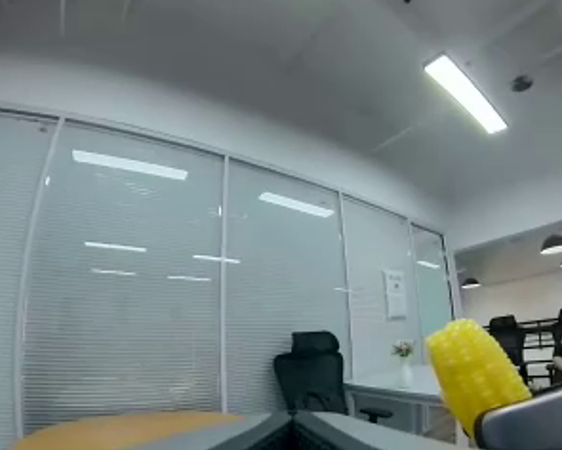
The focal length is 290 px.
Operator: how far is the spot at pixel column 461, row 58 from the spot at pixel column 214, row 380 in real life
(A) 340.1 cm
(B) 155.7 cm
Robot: (A)
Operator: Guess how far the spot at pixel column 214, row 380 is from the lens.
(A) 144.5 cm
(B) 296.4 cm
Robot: (A)
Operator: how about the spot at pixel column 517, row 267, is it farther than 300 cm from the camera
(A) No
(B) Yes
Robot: (B)
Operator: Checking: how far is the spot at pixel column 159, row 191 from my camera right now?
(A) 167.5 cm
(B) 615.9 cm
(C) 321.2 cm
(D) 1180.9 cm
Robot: (A)
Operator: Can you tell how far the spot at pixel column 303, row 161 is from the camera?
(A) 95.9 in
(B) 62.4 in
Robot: (A)
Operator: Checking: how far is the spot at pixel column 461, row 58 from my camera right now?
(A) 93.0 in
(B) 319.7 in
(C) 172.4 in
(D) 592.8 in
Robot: (A)
